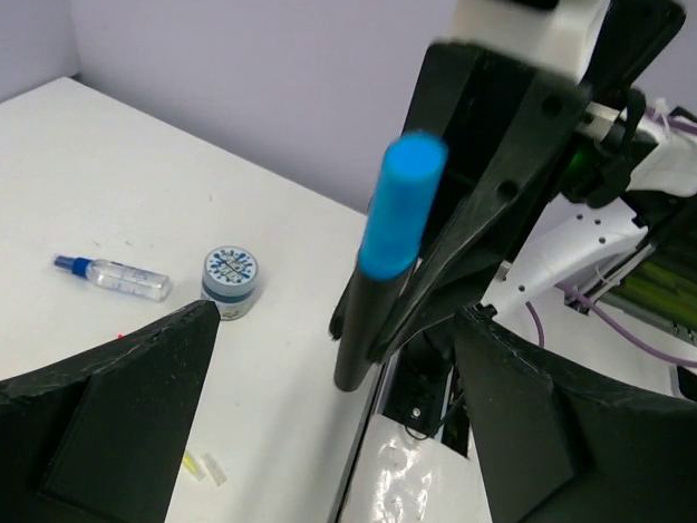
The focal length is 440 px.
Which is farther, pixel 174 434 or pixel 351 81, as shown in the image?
pixel 351 81

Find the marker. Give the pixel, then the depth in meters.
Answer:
[386, 255], 0.124 meters

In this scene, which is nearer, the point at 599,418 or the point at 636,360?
the point at 599,418

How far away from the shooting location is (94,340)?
1.581 ft

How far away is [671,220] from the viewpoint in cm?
45.1

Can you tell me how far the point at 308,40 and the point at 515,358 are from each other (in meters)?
0.661

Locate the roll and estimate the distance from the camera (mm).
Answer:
(230, 281), 505 mm

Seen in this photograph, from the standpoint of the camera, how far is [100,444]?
83mm

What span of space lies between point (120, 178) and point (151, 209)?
0.077 m

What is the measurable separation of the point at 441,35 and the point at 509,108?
0.486 metres

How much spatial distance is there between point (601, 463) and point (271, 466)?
447 mm

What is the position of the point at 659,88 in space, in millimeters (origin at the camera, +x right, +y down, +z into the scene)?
(393, -218, 547)

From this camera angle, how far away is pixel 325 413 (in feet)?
1.665

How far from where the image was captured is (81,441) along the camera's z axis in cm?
7.7

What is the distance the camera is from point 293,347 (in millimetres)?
554

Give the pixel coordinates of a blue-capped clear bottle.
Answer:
[114,275]

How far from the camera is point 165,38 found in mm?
716

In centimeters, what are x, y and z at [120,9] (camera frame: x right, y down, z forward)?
(-36.9, -40.9, 70.8)

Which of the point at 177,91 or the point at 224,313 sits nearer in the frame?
the point at 224,313

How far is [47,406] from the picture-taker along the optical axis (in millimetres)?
68
